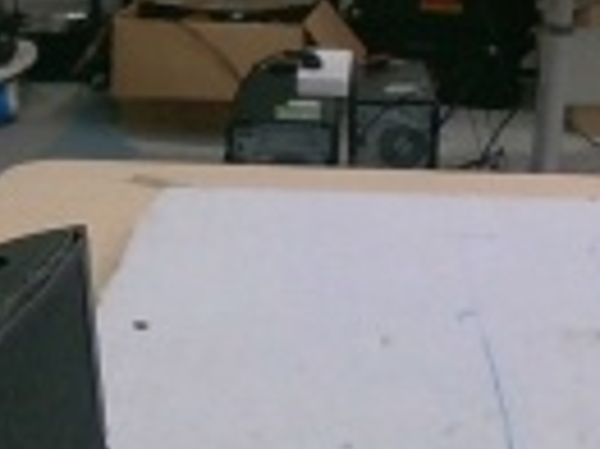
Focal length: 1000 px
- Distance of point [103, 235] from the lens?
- 439 millimeters from the camera.
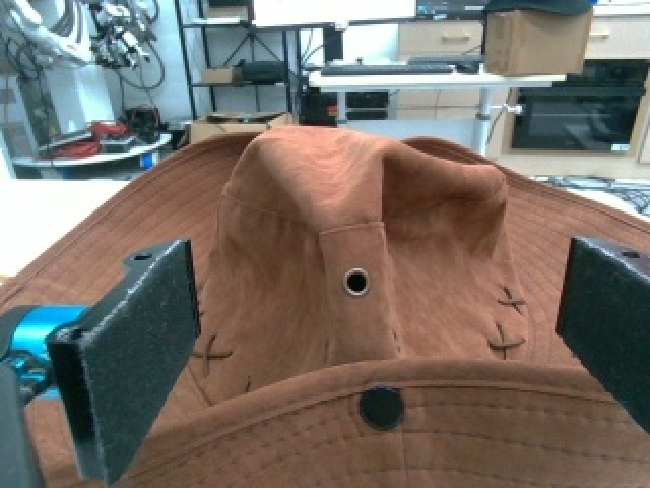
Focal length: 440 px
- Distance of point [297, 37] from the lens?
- 2981 millimeters from the camera.
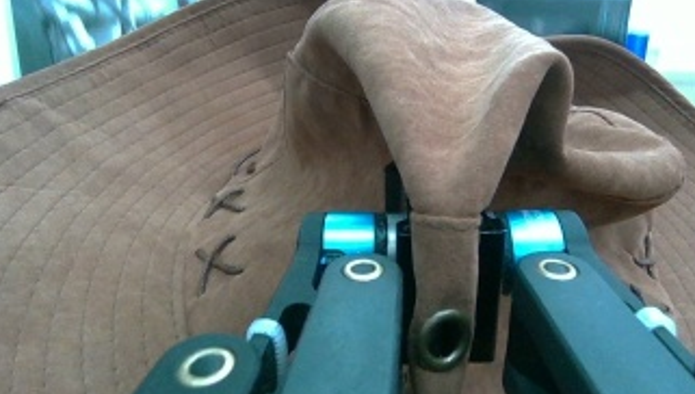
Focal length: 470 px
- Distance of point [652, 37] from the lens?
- 2487 millimeters from the camera.
